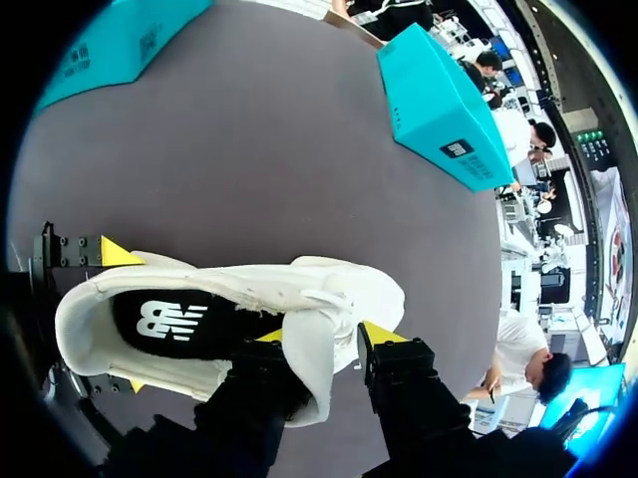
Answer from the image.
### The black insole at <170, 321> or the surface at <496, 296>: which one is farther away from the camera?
The surface at <496, 296> is farther.

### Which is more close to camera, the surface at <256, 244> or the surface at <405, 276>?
Looks like the surface at <256, 244>.

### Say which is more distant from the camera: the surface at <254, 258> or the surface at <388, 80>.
My answer is the surface at <388, 80>.

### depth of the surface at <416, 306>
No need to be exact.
The camera is 30 centimeters from the surface at <416, 306>.

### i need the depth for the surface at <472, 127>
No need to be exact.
24 centimeters from the camera.

